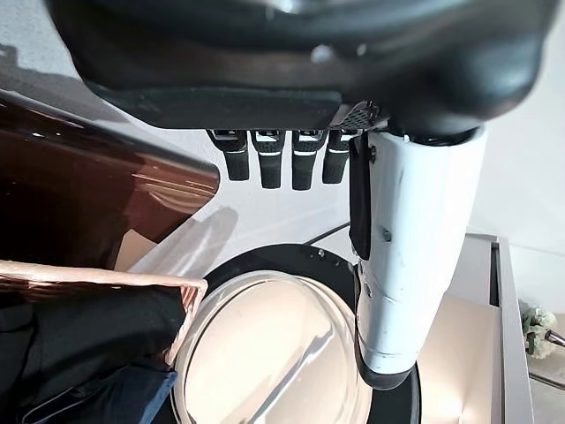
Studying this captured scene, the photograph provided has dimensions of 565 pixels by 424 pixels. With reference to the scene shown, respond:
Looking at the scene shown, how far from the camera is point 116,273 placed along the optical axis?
0.257m

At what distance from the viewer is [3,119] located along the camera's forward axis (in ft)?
0.730

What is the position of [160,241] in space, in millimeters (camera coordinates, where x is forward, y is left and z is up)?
(451, 205, -51)

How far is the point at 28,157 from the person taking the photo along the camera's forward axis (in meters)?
0.252

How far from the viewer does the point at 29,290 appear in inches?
8.74

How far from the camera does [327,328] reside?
41.2cm

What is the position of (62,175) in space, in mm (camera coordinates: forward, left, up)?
(282, 225, 33)

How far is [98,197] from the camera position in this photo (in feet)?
1.070

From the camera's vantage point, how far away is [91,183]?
304 millimetres

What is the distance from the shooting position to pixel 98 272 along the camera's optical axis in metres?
0.243

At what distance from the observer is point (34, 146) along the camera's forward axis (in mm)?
245
